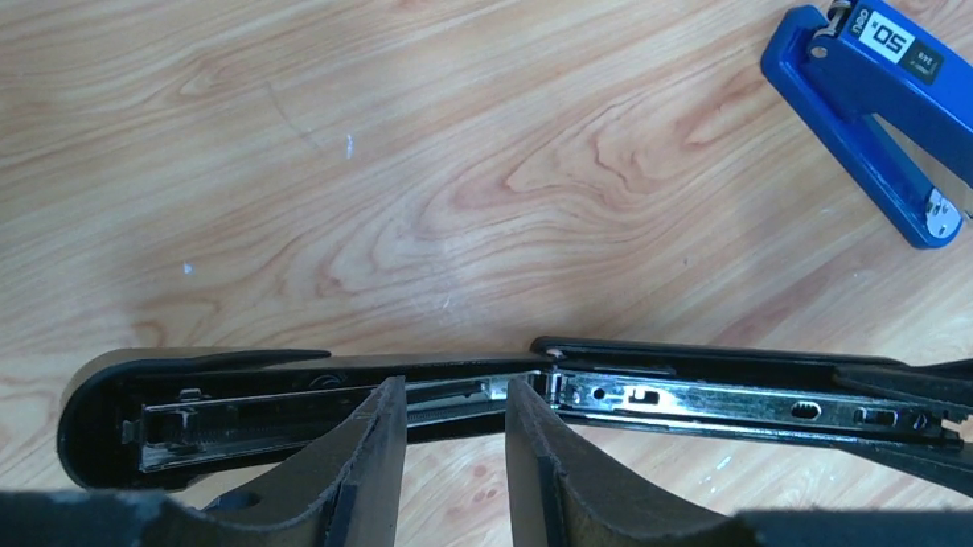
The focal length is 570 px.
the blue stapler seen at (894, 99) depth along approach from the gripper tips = 12.9 centimeters
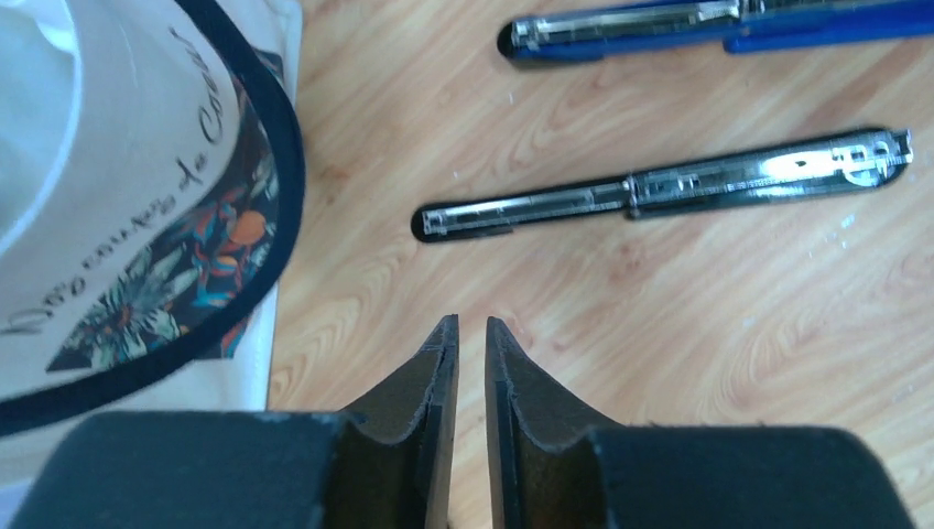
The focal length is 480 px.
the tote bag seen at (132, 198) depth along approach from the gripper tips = 6.5 centimeters
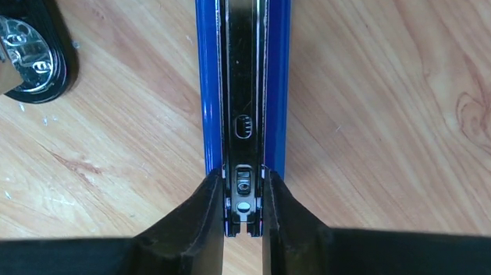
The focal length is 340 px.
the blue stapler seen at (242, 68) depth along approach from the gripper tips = 0.9 centimeters
